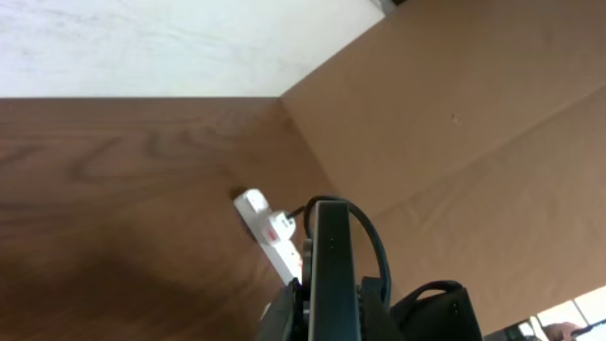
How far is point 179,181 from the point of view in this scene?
654mm

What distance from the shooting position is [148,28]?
1.713 ft

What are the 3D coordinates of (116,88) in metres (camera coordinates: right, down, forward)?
(-0.266, -0.118, 0.620)

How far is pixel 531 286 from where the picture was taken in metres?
0.958

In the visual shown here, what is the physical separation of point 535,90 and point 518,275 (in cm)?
44.5

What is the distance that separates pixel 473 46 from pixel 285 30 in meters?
0.459

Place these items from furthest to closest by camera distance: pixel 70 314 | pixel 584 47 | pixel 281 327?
pixel 584 47
pixel 70 314
pixel 281 327

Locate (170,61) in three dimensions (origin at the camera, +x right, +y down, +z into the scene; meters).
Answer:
(-0.195, -0.162, 0.634)

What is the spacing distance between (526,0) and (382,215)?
0.609 metres

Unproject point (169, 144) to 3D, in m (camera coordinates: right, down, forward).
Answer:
(-0.210, -0.041, 0.682)

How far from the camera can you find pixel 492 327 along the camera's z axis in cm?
100.9

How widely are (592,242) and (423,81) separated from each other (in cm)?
54.0

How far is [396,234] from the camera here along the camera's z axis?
107.3cm

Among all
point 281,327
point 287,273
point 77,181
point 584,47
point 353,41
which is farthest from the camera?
point 353,41

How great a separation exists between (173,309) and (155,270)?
0.174 ft

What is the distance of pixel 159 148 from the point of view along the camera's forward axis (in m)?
0.657

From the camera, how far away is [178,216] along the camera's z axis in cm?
61.1

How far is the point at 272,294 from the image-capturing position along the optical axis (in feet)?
2.250

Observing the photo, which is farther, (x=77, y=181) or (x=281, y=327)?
(x=77, y=181)

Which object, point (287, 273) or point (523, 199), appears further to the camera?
point (523, 199)

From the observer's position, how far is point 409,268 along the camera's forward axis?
1.072m

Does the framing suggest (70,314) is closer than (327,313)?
No

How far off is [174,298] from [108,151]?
8.40 inches
